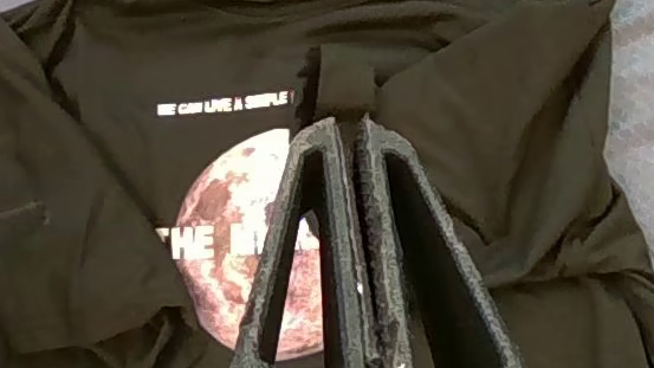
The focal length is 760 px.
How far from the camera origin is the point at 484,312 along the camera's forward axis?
0.298ft

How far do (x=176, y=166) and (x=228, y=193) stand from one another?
40mm

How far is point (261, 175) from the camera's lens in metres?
0.464

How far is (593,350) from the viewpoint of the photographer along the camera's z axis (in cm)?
39.7

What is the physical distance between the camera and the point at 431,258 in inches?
4.02

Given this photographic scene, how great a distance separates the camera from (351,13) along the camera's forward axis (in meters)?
0.482

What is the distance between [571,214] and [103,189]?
0.914 feet

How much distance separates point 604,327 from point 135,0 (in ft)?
1.154

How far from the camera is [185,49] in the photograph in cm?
50.1

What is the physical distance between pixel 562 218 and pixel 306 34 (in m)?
0.195

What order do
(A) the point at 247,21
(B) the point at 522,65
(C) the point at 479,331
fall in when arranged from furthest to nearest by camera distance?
1. (A) the point at 247,21
2. (B) the point at 522,65
3. (C) the point at 479,331

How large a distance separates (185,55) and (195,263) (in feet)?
0.459

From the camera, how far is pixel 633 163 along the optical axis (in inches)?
16.99

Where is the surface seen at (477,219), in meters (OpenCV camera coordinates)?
(0.082, 0.019, 0.427)

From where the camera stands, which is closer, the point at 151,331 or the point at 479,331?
the point at 479,331

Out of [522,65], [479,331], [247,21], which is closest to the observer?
[479,331]

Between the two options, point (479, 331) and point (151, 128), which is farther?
point (151, 128)

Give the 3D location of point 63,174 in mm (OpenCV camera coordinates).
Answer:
(-172, -6, 486)

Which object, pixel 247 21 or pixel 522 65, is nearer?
pixel 522 65

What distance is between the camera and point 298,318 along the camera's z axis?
0.431 metres

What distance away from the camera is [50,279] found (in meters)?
0.460

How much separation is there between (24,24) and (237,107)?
17.3cm

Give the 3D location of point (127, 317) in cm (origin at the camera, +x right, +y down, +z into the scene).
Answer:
(-11.8, 7.8, 44.6)
